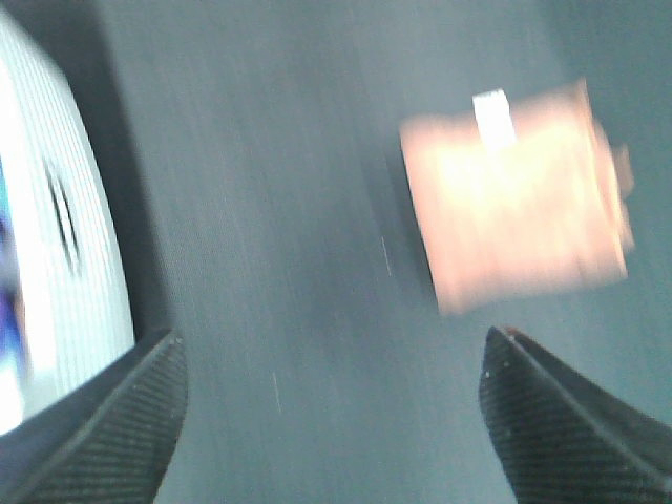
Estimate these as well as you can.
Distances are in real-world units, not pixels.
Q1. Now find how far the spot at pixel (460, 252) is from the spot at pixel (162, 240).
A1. About 24.3 cm.

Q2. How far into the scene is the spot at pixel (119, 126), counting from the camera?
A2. About 43.1 cm.

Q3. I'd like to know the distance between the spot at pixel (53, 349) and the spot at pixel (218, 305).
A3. About 15.7 cm.

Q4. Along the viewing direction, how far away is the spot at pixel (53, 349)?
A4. About 26.9 cm.

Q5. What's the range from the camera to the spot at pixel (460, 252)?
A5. About 42.6 cm.

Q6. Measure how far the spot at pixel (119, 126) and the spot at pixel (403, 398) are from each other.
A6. About 32.0 cm.

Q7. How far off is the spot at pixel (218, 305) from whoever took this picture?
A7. About 41.7 cm.

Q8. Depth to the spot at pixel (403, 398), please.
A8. About 41.2 cm.

